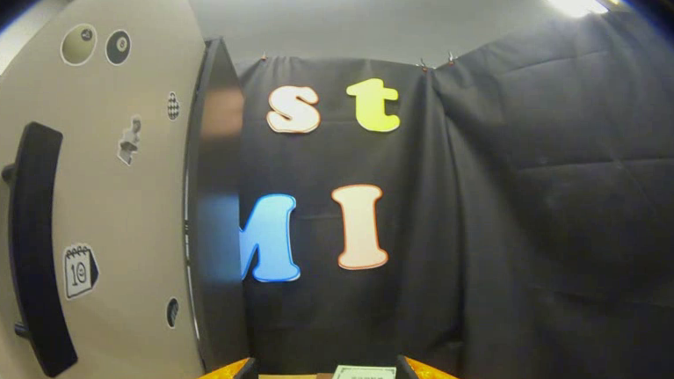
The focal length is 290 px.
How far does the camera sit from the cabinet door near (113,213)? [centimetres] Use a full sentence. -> The cabinet door near (113,213) sits 18.9 cm from the camera.
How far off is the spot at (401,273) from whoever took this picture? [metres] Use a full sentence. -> The z-distance from the camera to the spot at (401,273) is 0.808 m.
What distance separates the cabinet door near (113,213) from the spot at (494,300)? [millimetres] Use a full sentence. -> Measured in 3D, the distance from the cabinet door near (113,213) to the spot at (494,300) is 884 mm.
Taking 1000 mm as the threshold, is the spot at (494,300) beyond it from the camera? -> no
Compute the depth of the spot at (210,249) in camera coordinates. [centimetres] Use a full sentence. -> Relative to the camera, the spot at (210,249) sits at a depth of 41.4 cm.
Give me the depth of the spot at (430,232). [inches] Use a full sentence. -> From the viewpoint of this photo, the spot at (430,232) is 32.6 in away.
